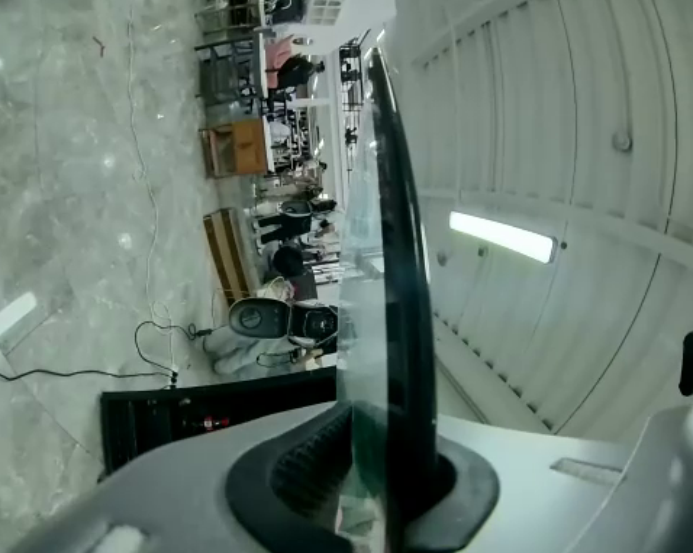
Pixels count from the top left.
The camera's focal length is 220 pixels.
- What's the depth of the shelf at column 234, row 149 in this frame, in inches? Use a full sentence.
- The shelf at column 234, row 149 has a depth from the camera of 82.2in.
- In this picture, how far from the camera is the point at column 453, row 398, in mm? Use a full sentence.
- The point at column 453, row 398 appears at a camera distance of 2145mm.
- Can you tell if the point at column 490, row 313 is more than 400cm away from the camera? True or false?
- false
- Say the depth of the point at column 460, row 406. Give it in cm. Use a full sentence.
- The z-distance from the camera to the point at column 460, row 406 is 203.9cm.
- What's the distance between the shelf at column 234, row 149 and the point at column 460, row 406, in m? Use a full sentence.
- The segment joining the shelf at column 234, row 149 and the point at column 460, row 406 has a length of 3.801m.
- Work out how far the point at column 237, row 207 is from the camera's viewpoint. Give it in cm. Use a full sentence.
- From where the picture was taken, the point at column 237, row 207 is about 260.3cm away.
